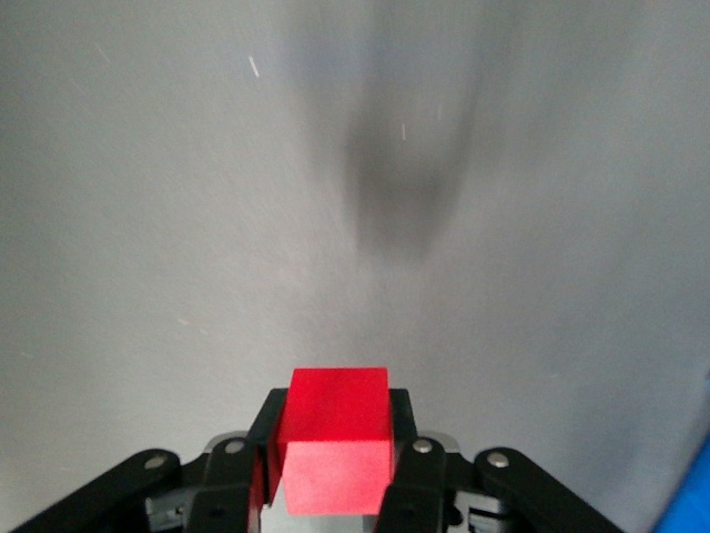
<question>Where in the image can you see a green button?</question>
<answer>I don't see any green button in this image.</answer>
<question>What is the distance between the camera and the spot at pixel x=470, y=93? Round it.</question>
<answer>About 18 centimeters</answer>
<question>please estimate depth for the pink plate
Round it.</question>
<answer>This photo doesn't show any pink plate.</answer>
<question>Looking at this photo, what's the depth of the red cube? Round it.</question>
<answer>About 12 centimeters</answer>
